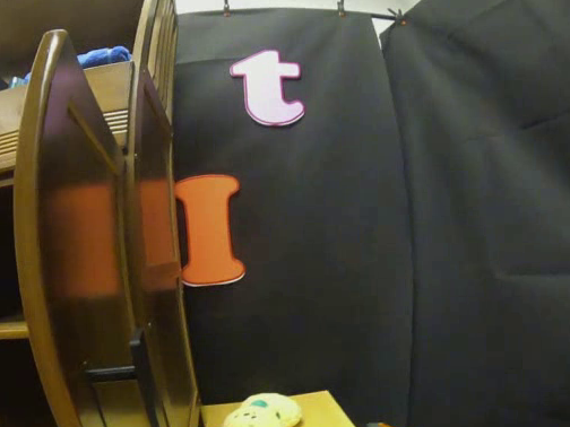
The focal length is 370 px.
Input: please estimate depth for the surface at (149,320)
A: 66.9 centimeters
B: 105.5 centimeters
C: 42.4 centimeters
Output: C
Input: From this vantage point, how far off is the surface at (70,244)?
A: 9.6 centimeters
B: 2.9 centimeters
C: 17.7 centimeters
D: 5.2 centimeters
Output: C
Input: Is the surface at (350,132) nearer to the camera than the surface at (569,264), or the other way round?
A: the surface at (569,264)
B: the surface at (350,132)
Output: A
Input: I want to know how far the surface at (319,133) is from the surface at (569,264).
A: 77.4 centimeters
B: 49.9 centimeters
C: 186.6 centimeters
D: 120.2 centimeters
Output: A
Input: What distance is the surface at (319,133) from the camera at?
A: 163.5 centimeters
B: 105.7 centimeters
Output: B
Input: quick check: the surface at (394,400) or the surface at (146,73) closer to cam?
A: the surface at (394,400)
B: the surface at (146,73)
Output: B
